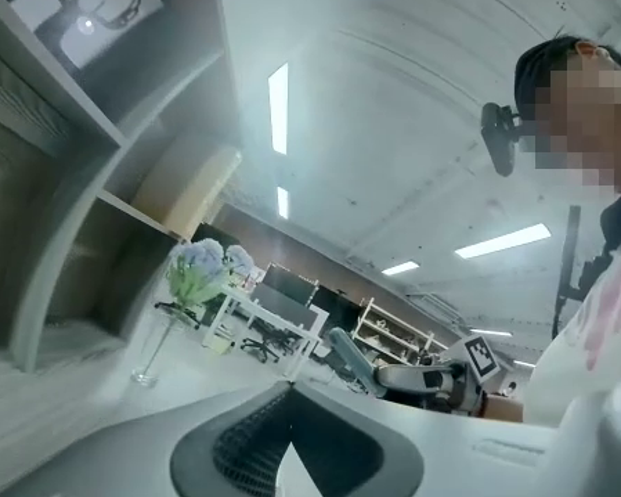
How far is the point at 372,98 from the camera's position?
1.800 m

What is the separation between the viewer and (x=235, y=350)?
8.412 feet

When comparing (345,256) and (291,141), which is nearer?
(291,141)

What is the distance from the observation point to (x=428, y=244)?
3.409 m

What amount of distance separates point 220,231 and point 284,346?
7.041 feet

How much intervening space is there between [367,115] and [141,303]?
2396mm

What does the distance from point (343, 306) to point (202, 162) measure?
472.8 cm

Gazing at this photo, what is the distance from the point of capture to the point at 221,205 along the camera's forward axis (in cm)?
519.1

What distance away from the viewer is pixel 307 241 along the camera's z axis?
199.50 inches

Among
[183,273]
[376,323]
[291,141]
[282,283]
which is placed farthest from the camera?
[376,323]

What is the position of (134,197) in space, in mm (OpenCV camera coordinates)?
(-374, -126, 365)

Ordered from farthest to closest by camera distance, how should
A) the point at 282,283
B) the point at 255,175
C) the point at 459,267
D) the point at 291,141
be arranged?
1. the point at 255,175
2. the point at 459,267
3. the point at 291,141
4. the point at 282,283

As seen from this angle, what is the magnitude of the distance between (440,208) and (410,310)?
3352 mm

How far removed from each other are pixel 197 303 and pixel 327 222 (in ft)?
13.969

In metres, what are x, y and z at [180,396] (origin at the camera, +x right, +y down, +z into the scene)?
(-0.246, 0.278, 0.290)

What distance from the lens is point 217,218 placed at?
511.8cm

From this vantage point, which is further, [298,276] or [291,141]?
[291,141]

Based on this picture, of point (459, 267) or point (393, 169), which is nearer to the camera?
point (393, 169)

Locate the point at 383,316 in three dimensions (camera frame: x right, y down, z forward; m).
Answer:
(1.811, 1.602, 4.810)

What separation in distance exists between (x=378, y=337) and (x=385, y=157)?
3920mm

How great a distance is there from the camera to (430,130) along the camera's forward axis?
5.864ft

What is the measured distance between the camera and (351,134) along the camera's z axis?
2.315 meters

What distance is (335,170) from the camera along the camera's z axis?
3007 millimetres
